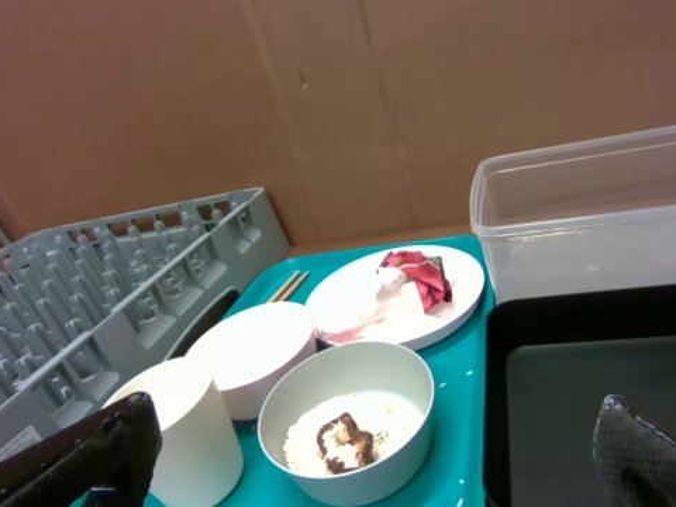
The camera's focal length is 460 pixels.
Q1. depth from camera for the spot at <603, 111>
Roughly is fine.
A1. about 50 cm

Q2. Does the camera see the spot at <302, 204> from a shorter distance than the spot at <335, 389>?
A2. no

Q3. For the spot at <126, 34> and the spot at <76, 169>, which is farther from the camera?
A3. the spot at <76, 169>

Q4. From where the camera is, is the spot at <614, 27> the more distant one compared to the spot at <617, 480>?
A4. yes

Q5. What distance separates the spot at <335, 389> from the spot at <614, 27>? Roughly is fine.
A5. about 47 cm

Q6. Report the point-to-point distance between the spot at <302, 204> and the spot at <126, 34>. Roughly is fine.
A6. about 34 cm

